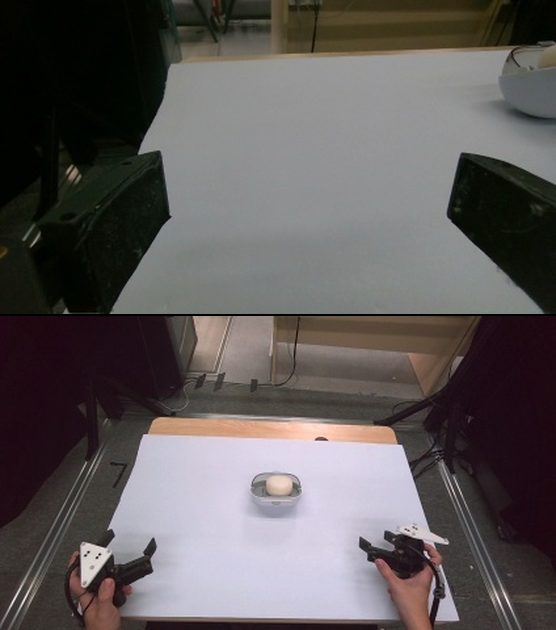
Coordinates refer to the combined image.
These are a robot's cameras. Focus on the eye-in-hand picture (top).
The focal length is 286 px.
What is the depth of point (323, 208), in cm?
18.9
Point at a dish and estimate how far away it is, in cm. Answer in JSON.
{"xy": [532, 89], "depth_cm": 25.2}
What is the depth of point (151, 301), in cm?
14.1
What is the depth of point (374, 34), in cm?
126.6
